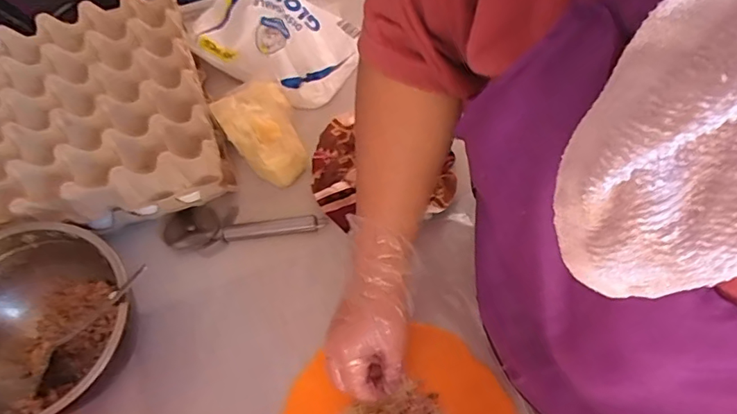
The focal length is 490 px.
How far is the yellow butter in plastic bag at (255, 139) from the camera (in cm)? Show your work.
Edges: (237, 87), (296, 181)
Actual size ~ 13.0 cm
Size in the image = sqrt((296 - 237)**2 + (181 - 87)**2) = 111 px
Distance = focal length * actual size / size in the image = 490 * 13.0 / 111 = 57.4 cm
